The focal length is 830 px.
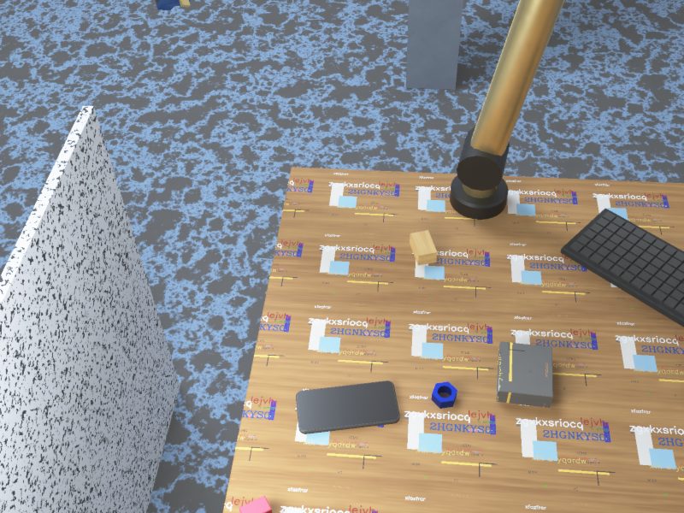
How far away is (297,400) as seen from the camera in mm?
1188

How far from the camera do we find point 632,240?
4.482ft

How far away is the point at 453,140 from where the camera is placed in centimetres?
277.4

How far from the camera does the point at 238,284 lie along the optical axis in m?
2.377

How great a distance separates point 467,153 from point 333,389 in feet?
1.464

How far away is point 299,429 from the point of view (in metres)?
1.158

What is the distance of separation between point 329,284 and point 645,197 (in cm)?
58.1

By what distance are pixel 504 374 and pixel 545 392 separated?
62mm

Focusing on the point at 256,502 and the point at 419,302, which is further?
the point at 419,302

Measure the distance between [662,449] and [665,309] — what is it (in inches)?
9.36

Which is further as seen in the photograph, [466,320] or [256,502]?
[466,320]

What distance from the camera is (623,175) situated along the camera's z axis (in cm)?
263.7

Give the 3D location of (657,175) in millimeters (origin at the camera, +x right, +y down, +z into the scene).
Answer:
(1000, -256, 2632)

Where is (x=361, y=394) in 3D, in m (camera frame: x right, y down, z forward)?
(0.028, 0.198, 1.192)

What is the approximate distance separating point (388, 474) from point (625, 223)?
609mm

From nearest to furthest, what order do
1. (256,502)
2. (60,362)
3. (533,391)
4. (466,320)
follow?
(256,502)
(533,391)
(466,320)
(60,362)

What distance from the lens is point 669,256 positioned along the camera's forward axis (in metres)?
1.341

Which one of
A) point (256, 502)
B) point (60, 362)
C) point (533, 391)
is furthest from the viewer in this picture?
point (60, 362)

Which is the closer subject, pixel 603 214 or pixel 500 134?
pixel 500 134

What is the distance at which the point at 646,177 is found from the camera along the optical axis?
262.8 centimetres

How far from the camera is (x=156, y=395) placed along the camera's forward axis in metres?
1.948

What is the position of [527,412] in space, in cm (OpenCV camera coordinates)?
(26.3, 22.0, 117.4)

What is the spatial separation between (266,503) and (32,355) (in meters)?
0.475
